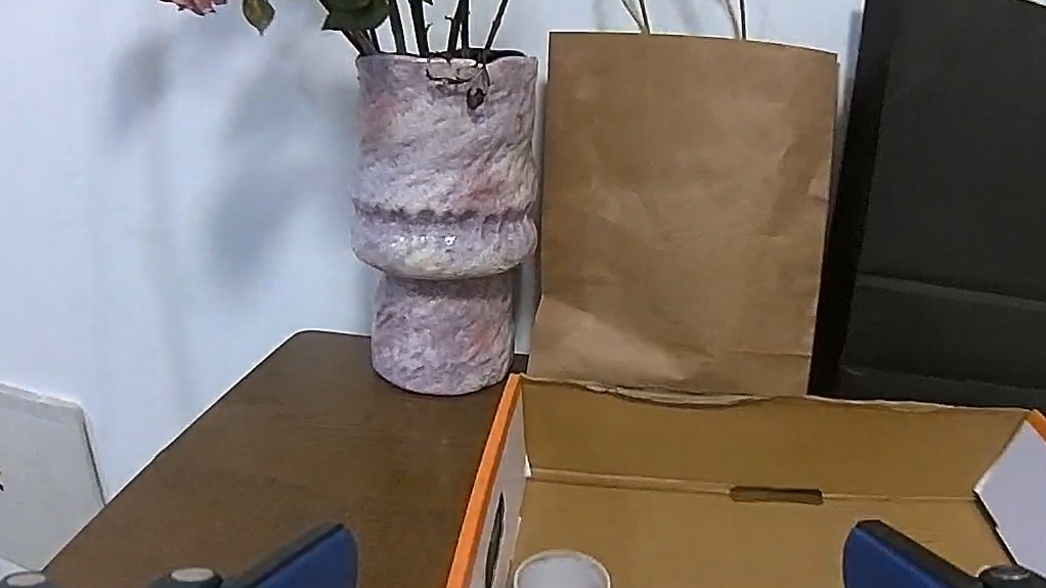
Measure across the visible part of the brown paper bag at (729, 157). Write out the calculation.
True size ≈ 20.2 cm
Opposite edges: (545, 143), (829, 166)
Size in pixels = √((829 - 545)² + (166 - 143)²) = 285 px
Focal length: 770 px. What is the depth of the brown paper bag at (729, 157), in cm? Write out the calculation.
Distance from the camera = focal length · true size / size in pixels = 770 · 20.2 / 285 = 54.6 cm
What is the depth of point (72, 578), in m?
0.32
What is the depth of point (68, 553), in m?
0.33
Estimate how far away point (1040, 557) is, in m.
0.37
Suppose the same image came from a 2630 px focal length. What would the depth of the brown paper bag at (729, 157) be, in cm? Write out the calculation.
Distance from the camera = focal length · true size / size in pixels = 2630 · 20.2 / 285 = 186.4 cm
